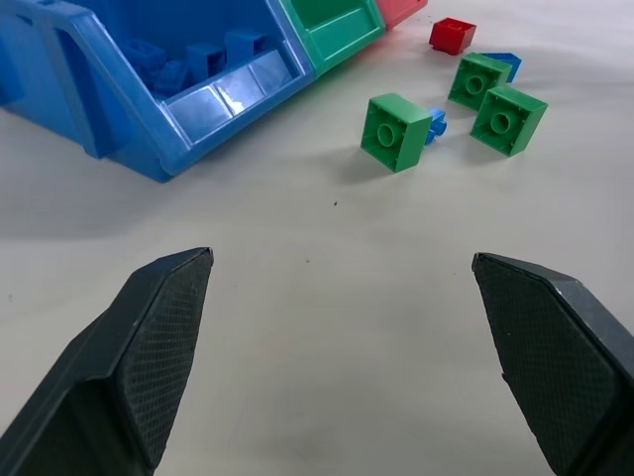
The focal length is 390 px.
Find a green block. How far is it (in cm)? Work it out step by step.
Location: (397, 124)
Edge pixels: (385, 164), (404, 99)
Size in the image = sqrt((404 - 385)**2 + (164 - 99)**2) = 68 px
Actual size ~ 3.6 cm
Distance from the camera = focal length * actual size / size in the image = 390 * 3.6 / 68 = 20.6 cm
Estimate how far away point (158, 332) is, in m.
0.069
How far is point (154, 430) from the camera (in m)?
0.067
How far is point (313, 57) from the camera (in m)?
0.235
